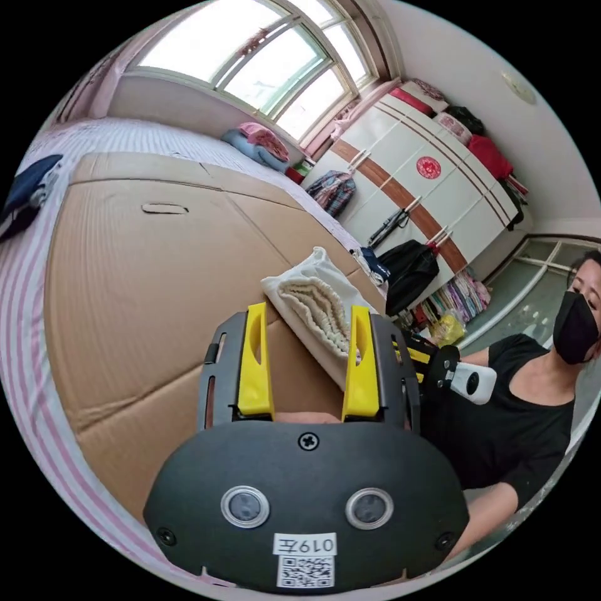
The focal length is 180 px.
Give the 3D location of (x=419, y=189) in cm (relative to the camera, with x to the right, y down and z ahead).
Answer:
(203.5, -193.5, 226.9)

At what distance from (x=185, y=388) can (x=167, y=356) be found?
5.1 cm

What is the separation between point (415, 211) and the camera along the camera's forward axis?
2415 millimetres

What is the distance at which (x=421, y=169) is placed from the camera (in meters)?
2.131

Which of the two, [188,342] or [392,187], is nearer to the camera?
[188,342]

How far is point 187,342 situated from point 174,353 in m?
0.028

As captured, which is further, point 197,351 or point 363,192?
point 363,192

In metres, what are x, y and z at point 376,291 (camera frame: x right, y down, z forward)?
(0.561, -0.070, 1.238)

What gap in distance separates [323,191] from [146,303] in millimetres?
3209

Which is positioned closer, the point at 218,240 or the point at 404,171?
the point at 218,240

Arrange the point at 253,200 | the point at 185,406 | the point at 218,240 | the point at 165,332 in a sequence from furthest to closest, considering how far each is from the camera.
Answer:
the point at 253,200 > the point at 218,240 > the point at 165,332 > the point at 185,406

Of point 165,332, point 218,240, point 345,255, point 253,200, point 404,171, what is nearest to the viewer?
point 165,332

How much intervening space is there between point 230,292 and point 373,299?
36.32 inches

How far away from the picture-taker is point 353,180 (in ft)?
8.805

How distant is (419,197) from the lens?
2312mm

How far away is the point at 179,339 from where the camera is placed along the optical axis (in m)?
0.226

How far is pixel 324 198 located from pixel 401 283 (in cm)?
192.9

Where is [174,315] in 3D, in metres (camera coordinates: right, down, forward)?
(-0.203, 0.022, 0.240)

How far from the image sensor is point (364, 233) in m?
2.874

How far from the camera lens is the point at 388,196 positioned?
2536 millimetres

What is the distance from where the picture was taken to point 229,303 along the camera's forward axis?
1.091 feet

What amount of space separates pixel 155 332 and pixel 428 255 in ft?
10.805

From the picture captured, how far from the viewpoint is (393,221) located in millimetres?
2567
